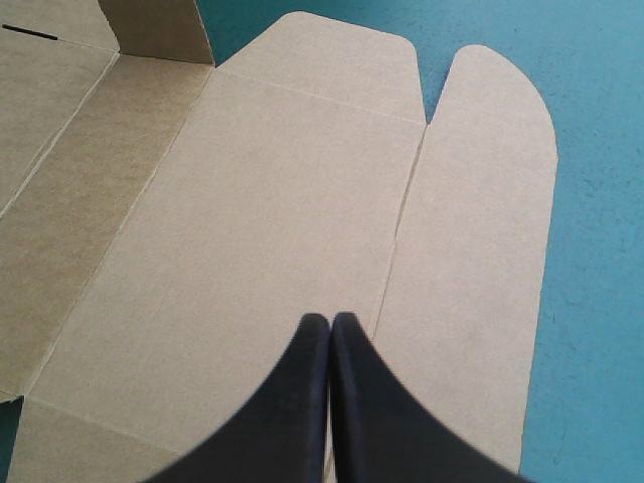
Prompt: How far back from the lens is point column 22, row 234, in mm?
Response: 350 mm.

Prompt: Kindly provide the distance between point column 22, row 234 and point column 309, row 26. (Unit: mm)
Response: 291 mm.

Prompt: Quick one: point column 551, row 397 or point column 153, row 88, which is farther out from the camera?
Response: Point column 153, row 88.

